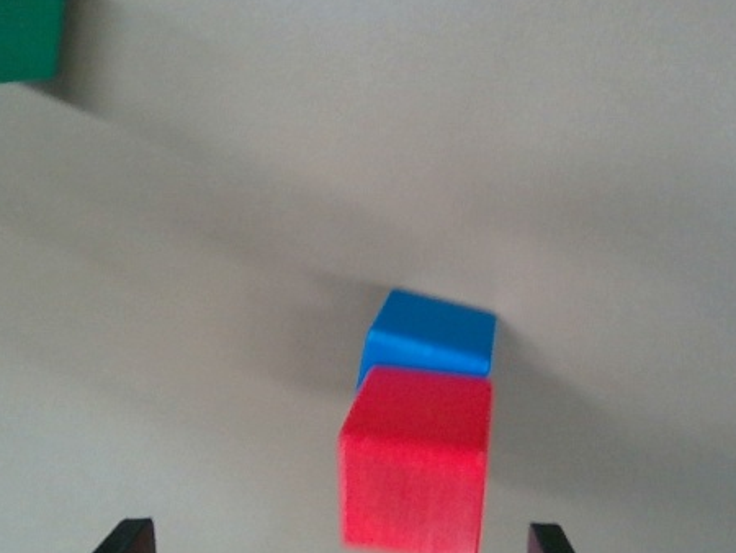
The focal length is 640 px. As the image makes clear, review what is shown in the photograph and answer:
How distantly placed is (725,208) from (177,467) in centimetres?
30.4

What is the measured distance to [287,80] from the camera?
266 millimetres

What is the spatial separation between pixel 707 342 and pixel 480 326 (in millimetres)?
97

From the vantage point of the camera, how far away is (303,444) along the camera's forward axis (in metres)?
0.330

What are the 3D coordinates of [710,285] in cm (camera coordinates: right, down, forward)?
(14.0, 0.4, 25.3)

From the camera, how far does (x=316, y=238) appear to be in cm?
28.7

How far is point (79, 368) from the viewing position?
1.142 ft

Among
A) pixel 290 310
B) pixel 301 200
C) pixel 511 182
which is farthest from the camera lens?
pixel 290 310

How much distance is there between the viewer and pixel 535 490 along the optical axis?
1.006 ft

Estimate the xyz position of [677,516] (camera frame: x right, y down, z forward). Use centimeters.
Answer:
(15.0, 11.6, 29.3)

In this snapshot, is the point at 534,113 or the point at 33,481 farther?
the point at 33,481

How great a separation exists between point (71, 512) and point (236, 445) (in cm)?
13.7

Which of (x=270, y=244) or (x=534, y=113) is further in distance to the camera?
(x=270, y=244)

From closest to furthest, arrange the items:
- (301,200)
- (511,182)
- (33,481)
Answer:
(511,182) → (301,200) → (33,481)

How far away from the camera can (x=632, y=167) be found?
0.806 feet

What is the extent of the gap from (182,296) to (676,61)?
0.238 meters

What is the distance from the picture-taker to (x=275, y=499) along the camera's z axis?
1.143 feet

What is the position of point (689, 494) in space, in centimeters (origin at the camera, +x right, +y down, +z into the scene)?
(15.2, 10.3, 28.8)

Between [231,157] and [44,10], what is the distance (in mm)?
94

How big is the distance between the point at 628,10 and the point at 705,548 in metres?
0.249

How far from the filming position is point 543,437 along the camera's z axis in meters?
0.295

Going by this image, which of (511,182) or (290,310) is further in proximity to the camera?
(290,310)

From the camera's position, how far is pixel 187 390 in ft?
1.102
